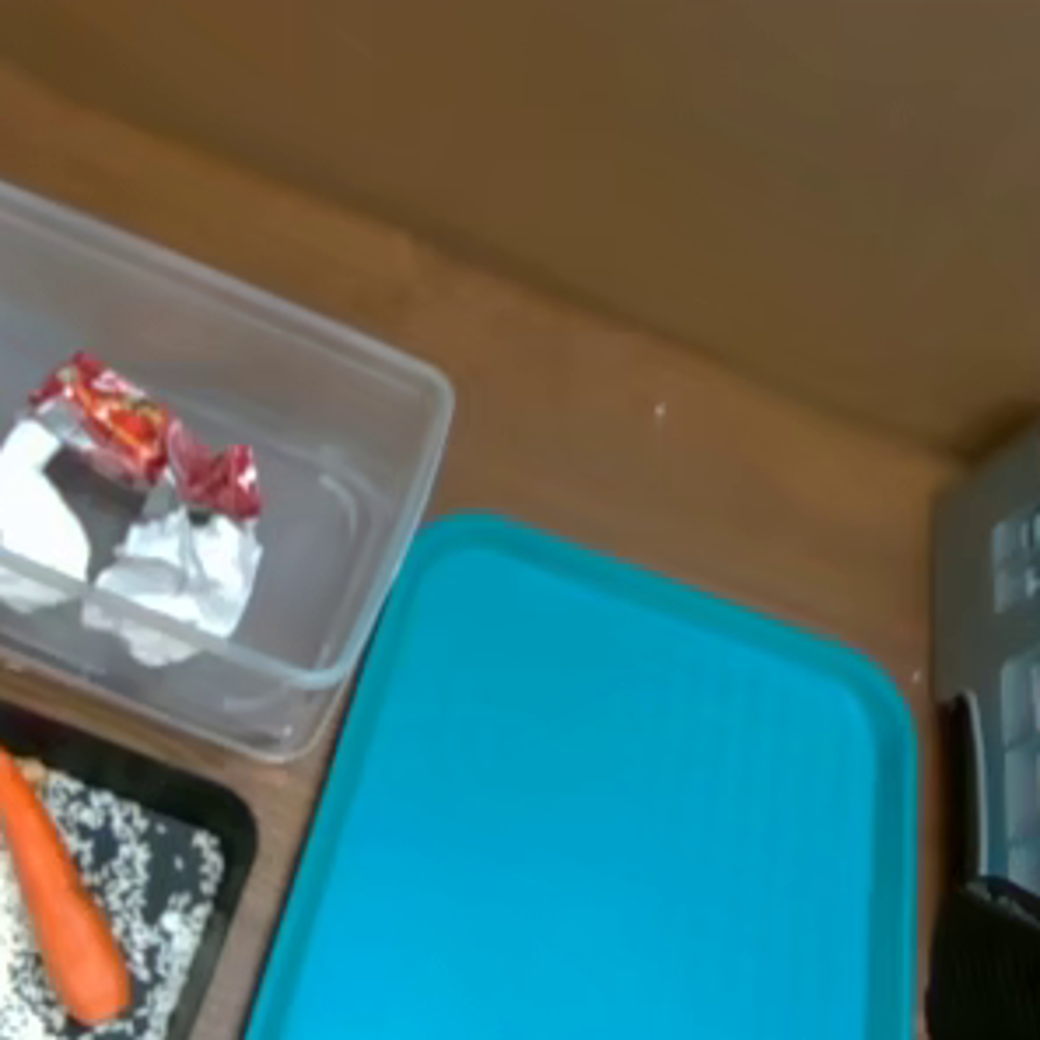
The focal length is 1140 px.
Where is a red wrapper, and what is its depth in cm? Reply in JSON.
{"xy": [99, 411], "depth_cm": 59.4}
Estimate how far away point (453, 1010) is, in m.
0.51
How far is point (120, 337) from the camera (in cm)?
61.9
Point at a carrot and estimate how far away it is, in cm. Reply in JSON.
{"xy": [85, 964], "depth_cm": 45.6}
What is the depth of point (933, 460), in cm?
77.3
